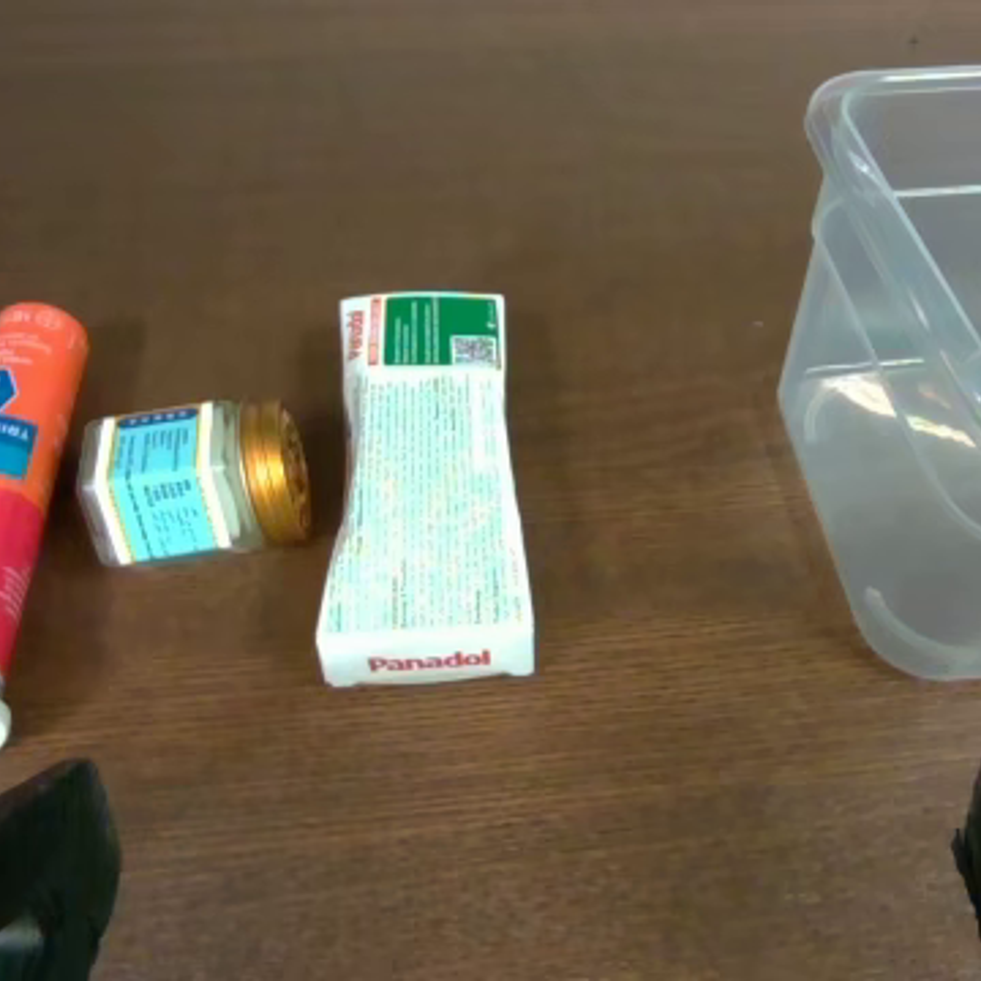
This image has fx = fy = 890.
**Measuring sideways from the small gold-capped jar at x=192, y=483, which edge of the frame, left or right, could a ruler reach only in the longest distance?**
right

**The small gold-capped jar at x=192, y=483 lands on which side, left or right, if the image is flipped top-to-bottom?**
left

